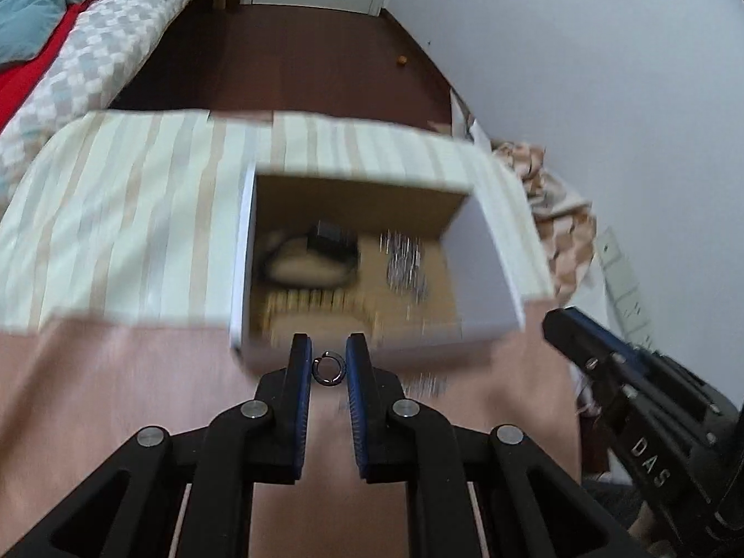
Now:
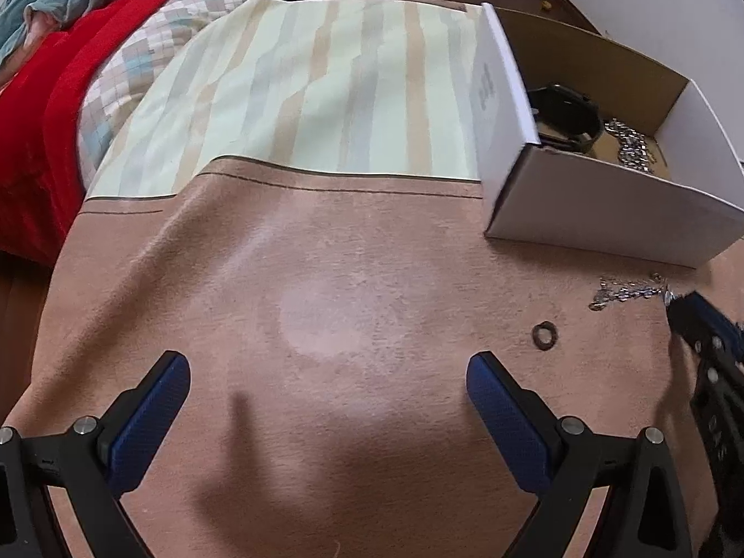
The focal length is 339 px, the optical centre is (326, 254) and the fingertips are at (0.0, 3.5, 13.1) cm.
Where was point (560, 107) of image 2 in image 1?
[323, 243]
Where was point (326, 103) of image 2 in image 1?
[128, 259]
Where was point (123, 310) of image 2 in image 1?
[13, 425]
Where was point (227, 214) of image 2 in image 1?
[67, 356]
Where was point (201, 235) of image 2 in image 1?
[52, 371]
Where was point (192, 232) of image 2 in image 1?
[46, 369]
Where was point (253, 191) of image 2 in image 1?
[81, 337]
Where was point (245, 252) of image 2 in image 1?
[82, 384]
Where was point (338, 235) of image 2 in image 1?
[141, 369]
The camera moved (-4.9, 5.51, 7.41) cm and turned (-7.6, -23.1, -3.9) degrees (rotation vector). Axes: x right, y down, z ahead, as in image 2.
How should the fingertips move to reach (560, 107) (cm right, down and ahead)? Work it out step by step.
Match in image 1: (323, 243)
Lens distortion: too large to triangulate
Depth ≈ 16.4 cm
Right of the camera ≈ 15.0 cm
Down from the camera ≈ -9.4 cm
From the fingertips = (right, down, depth) − fingertips = (15.0, -9.4, 16.4) − (0.0, 3.5, 13.1) = (15.0, -12.9, 3.3) cm
Between the fingers? no
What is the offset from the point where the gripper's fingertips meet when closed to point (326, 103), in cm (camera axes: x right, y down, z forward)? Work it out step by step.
Match in image 1: (128, 259)
Lens distortion: too large to triangulate
Depth ≈ 19.7 cm
Right of the camera ≈ 0.0 cm
Down from the camera ≈ -9.4 cm
From the fingertips = (right, down, depth) − fingertips = (0.0, -9.4, 19.7) − (0.0, 3.5, 13.1) = (0.0, -12.9, 6.6) cm
Between the fingers? no
